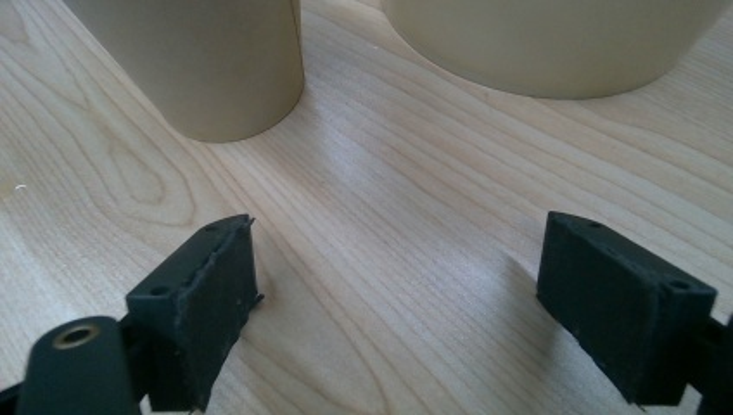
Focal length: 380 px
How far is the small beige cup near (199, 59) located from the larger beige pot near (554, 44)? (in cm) 10.4 centimeters.
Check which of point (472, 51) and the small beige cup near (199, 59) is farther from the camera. Point (472, 51).
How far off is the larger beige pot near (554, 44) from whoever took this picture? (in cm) 11.6 centimeters.
